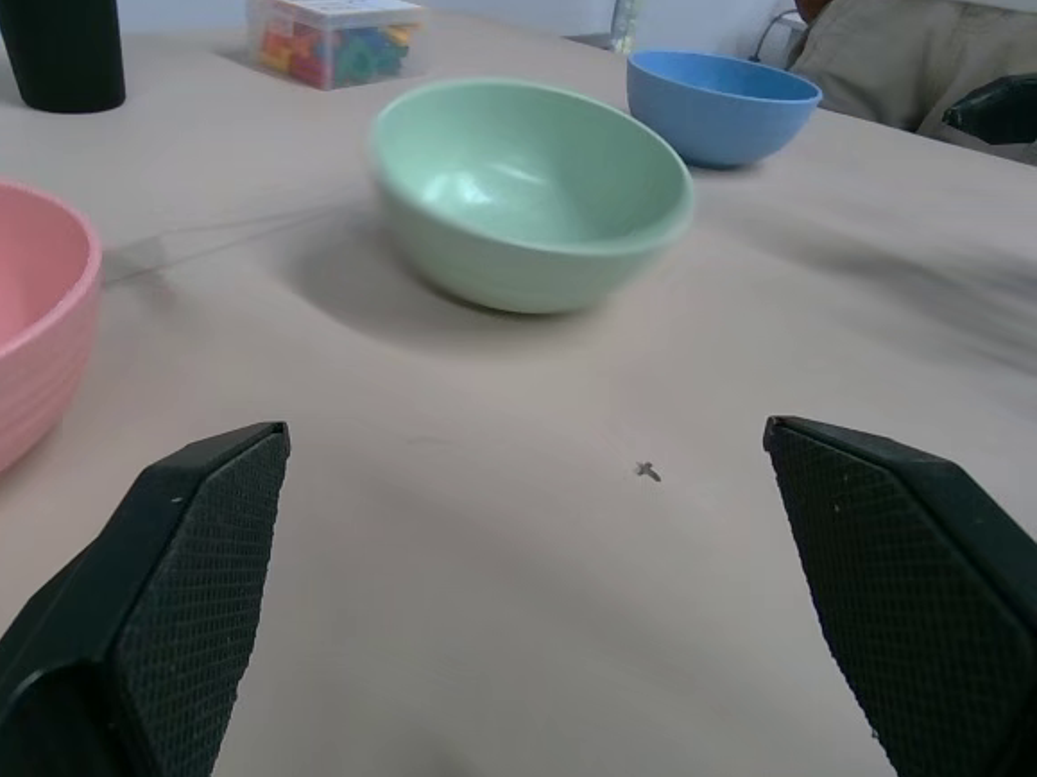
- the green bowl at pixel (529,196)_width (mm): 123
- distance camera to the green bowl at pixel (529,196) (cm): 35.5
